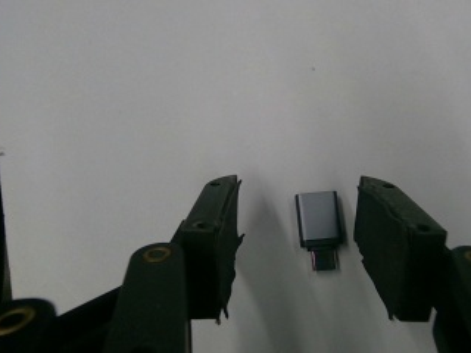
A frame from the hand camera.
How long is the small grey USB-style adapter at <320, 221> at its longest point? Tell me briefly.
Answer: Roughly 26 mm.
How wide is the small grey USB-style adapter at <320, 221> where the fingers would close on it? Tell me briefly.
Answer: Roughly 14 mm.
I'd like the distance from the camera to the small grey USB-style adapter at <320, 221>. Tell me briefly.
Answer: Close to 108 mm.
